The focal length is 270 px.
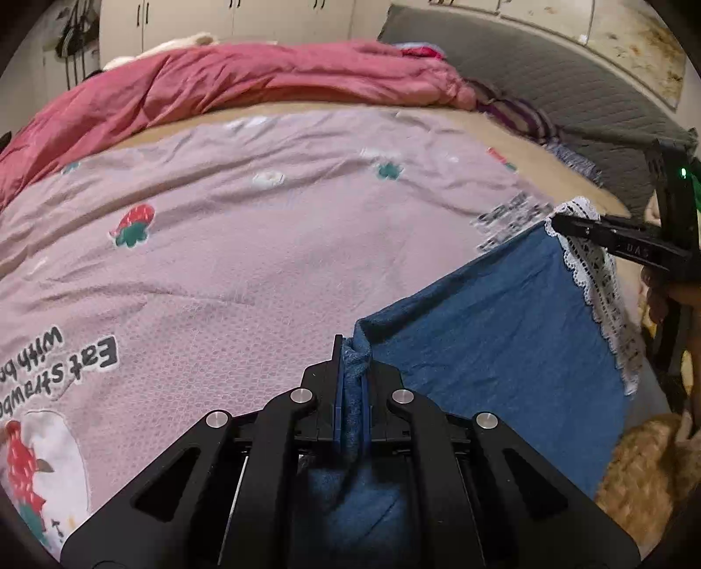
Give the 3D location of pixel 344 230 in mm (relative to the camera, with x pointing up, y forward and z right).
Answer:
(44, 240, -5)

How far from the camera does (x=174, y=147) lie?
0.29 m

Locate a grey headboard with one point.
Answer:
(547, 74)

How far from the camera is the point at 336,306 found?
190 mm

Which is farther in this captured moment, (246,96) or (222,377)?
(246,96)

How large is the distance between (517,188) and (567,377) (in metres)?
0.33

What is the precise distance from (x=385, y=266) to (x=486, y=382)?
12.3 cm

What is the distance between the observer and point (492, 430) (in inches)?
2.39

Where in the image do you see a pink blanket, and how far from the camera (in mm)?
(263, 245), 212 mm

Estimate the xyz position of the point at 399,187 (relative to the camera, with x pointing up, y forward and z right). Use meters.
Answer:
(0.109, 0.302, 0.059)

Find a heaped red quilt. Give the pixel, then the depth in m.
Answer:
(245, 83), 0.477 m

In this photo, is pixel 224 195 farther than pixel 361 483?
Yes

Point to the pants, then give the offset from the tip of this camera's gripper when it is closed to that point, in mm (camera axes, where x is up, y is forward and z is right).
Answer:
(504, 315), offset (11, 29, 105)

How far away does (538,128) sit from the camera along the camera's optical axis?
2.570 feet

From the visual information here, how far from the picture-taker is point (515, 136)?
770 millimetres

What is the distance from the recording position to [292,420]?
6.9 centimetres

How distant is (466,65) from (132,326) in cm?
176.1

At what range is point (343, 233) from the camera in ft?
0.78

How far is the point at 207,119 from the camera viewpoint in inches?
17.63

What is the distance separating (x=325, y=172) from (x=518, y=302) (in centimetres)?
23.7

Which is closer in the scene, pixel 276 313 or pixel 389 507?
pixel 389 507
